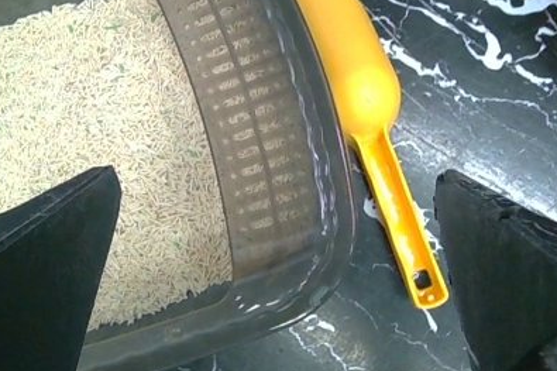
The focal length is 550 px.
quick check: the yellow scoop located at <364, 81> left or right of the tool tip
Right.

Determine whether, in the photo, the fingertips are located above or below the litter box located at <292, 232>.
Above.

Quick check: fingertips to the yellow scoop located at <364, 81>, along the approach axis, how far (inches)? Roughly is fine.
Around 6 inches.

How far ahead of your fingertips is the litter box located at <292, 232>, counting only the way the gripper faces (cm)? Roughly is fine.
Around 6 centimeters.

